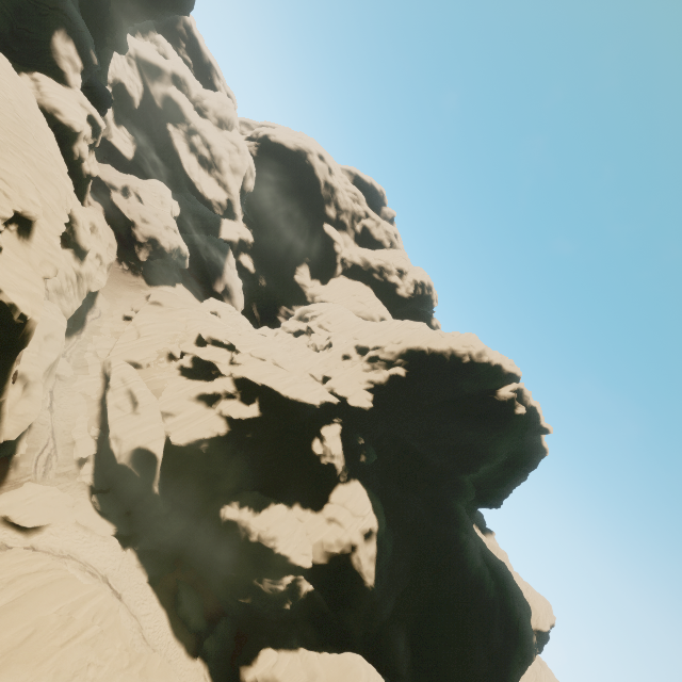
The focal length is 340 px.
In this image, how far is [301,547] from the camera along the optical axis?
3181cm

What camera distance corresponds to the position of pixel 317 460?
1432 inches

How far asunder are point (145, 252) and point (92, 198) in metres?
9.40

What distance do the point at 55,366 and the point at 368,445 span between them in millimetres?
31508

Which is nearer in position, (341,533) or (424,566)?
(341,533)

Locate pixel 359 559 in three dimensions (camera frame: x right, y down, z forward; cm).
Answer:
(186, 2181, 3397)

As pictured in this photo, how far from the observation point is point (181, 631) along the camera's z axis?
28609mm

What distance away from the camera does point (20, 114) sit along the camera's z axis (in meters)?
23.8

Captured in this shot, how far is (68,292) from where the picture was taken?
31.9m

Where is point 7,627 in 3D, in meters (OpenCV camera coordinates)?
(-13.37, 11.48, 13.69)

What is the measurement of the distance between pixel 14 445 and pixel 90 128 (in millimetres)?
32080

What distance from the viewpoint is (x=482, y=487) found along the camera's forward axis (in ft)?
174

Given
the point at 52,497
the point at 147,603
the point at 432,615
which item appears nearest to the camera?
the point at 52,497

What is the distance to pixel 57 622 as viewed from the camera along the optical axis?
46.8 feet

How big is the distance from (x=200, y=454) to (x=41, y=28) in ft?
145

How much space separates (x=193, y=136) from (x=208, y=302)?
130ft

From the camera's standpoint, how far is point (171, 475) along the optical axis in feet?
109

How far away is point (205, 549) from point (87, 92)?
188ft

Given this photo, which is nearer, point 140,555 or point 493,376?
point 140,555

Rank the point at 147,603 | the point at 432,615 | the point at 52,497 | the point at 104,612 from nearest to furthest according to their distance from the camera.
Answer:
1. the point at 104,612
2. the point at 52,497
3. the point at 147,603
4. the point at 432,615

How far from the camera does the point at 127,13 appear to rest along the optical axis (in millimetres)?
48156

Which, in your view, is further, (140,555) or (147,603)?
(140,555)

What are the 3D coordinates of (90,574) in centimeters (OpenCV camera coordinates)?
(-1792, 1670, 2434)
